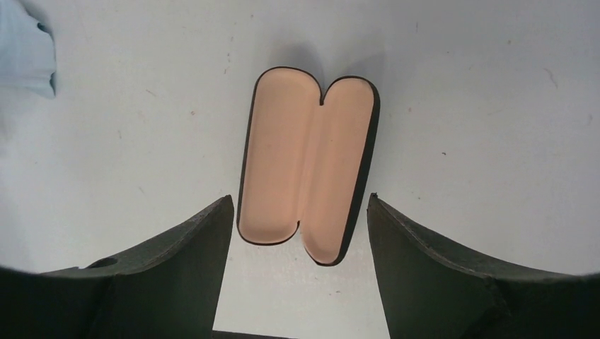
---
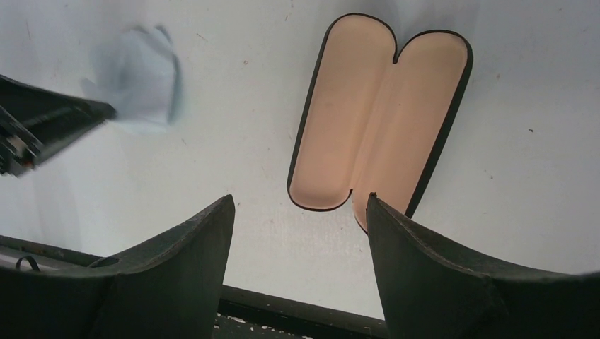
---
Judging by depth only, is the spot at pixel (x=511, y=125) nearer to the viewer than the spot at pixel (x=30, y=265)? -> yes
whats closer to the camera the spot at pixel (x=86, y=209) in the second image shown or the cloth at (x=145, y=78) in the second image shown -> the cloth at (x=145, y=78) in the second image shown
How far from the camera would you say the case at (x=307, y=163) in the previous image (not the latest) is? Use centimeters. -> around 28.6 cm
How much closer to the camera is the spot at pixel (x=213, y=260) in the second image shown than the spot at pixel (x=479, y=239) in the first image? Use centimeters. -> 14.2 cm
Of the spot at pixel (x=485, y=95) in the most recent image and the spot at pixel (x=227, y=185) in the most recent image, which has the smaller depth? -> the spot at pixel (x=485, y=95) in the most recent image
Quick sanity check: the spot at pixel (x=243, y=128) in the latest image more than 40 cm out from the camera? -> no
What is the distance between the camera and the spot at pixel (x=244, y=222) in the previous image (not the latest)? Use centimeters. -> around 26.7 cm
